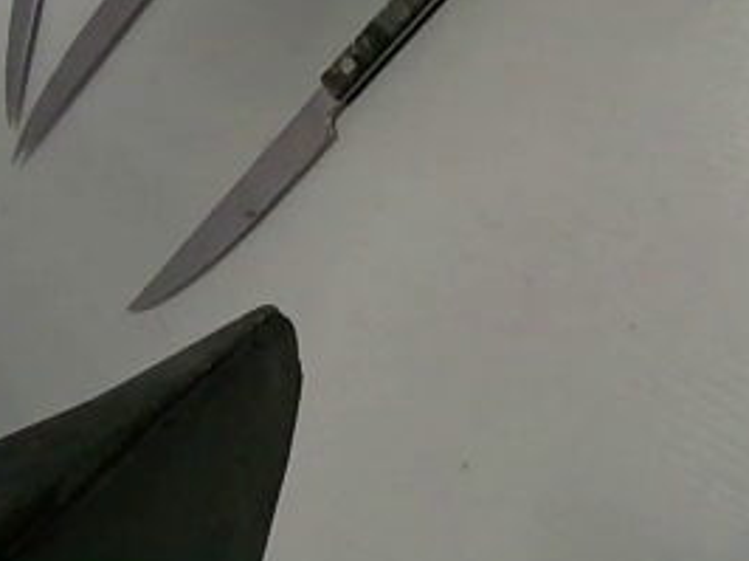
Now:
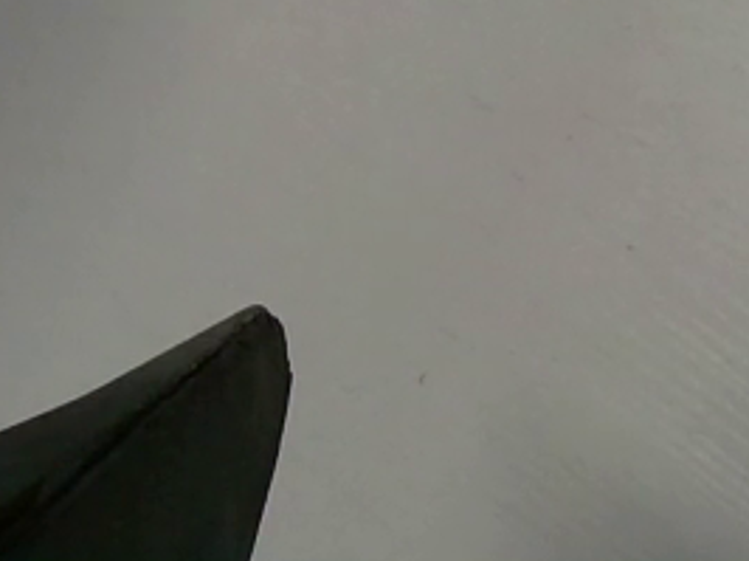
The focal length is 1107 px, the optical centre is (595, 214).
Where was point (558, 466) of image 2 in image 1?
[593, 524]
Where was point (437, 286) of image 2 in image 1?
[470, 381]
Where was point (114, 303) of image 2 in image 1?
hidden
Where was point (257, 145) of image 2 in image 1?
[298, 280]
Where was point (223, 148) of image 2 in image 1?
[267, 286]
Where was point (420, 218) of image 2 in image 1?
[448, 324]
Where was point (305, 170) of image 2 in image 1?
[342, 296]
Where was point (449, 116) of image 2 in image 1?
[463, 234]
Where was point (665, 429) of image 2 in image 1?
[682, 478]
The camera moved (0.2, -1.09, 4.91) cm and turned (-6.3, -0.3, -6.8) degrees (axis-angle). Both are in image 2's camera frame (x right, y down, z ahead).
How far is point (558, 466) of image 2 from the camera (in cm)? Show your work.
Match in image 1: (593, 524)
Lens distortion: small
Corrected for the turn = (593, 524) rotated by (6.3, 0.3, 6.8) degrees = (570, 394)
Parallax in y = 394 − 466 = -72 px
Pixels from centre = 394 − 214 = 180 px
Depth = (focal length × move down − pixels from centre × move ahead) / parallax = (1107 × (-1.09) − 180 × 4.91) / (-72) = (-1206.63 − 883.8) / (-72) = -2090.43 / (-72) = 29.0 cm
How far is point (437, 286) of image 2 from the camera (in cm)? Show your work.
Match in image 1: (470, 381)
Lens distortion: small
Corrected for the turn = (470, 381) rotated by (6.3, 0.3, 6.8) degrees = (466, 243)
Parallax in y = 243 − 286 = -43 px
Pixels from centre = 243 − 214 = 29 px
Depth = (focal length × move down − pixels from centre × move ahead) / parallax = (1107 × (-1.09) − 29 × 4.91) / (-43) = (-1206.63 − 142.39) / (-43) = -1349.02 / (-43) = 31.4 cm
